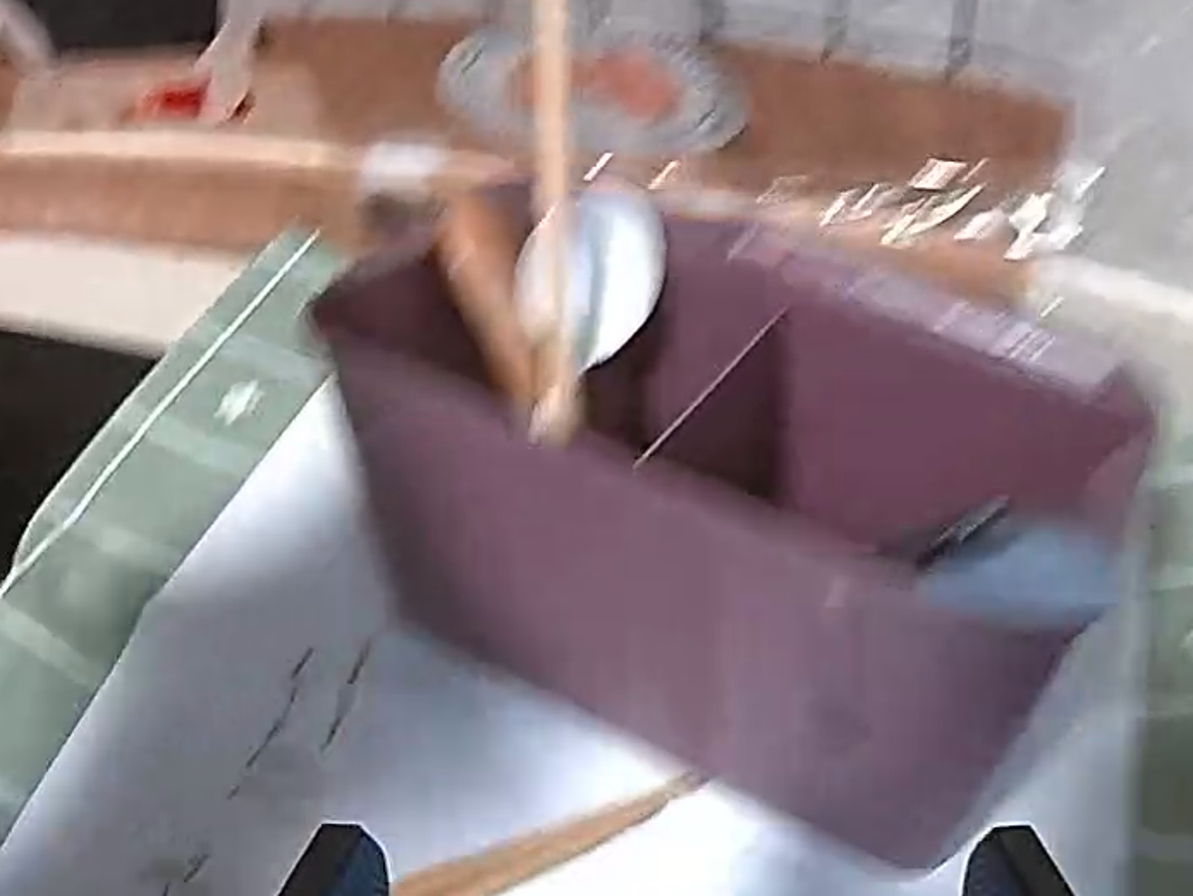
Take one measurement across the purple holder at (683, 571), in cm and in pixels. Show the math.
Physical size: about 12.9 cm
Opposite edges: (580, 705), (802, 249)
Size in pixels = sqrt((802 - 580)^2 + (705 - 249)^2) = 507 px
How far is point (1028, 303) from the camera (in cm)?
34.6
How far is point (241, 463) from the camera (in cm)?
35.1
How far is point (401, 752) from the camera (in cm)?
28.2
